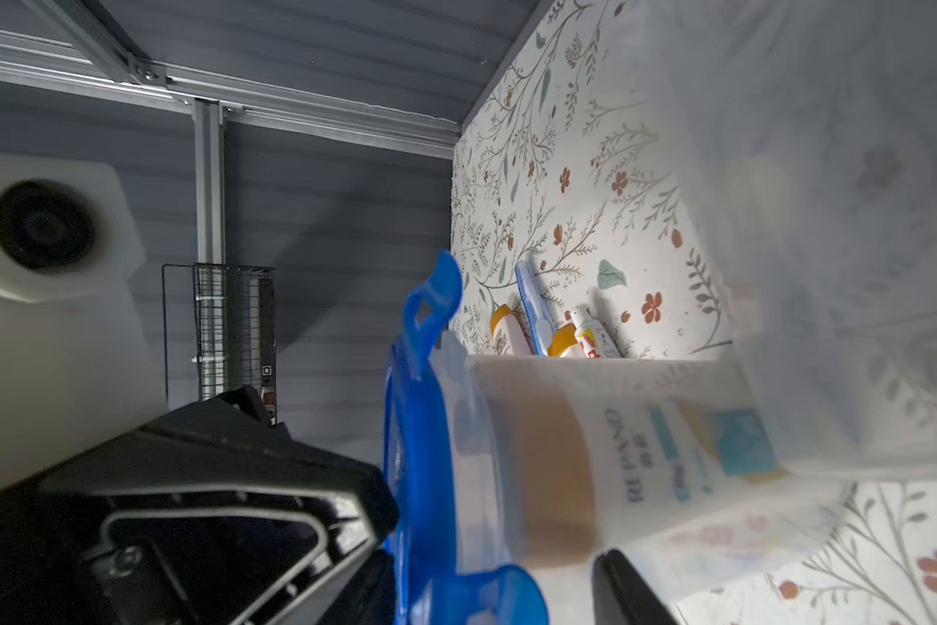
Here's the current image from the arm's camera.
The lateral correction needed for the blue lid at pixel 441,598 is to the left.
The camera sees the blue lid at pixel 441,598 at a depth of eight centimetres.
